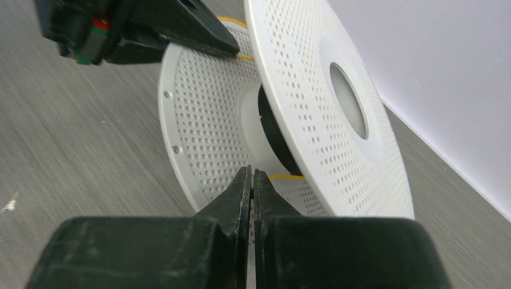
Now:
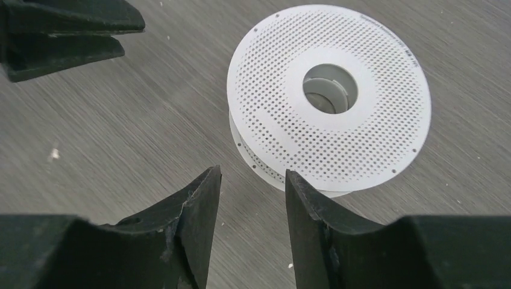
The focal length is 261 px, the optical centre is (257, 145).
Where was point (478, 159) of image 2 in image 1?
hidden
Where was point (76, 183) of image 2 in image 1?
[26, 242]
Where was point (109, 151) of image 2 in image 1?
[76, 211]
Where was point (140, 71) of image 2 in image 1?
[128, 137]
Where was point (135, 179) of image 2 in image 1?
hidden
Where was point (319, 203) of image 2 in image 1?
on the gripper
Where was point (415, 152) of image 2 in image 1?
hidden
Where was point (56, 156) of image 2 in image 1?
[11, 208]
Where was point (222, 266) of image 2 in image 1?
out of view
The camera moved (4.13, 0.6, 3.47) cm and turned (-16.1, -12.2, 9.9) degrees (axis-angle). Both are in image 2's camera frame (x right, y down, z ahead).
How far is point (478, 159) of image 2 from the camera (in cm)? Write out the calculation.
Same point in image 1: hidden, so can't triangulate
Depth by eye ≈ 31.0 cm
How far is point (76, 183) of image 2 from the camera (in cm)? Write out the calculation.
Same point in image 1: (26, 242)
Lens distortion: small
Corrected for the turn = (26, 242) rotated by (16.1, 12.2, -9.9) degrees = (132, 183)
Parallax in x = 132 - 76 = 56 px
Pixels from centre = 132 - 257 = -125 px
Depth = (focal length * move right - pixels from centre * move ahead) / parallax = (261 * 4.13 - (-125) * 3.47) / 56 = (1077.93 - (-433.75)) / 56 = 1511.68 / 56 = 27.0 cm
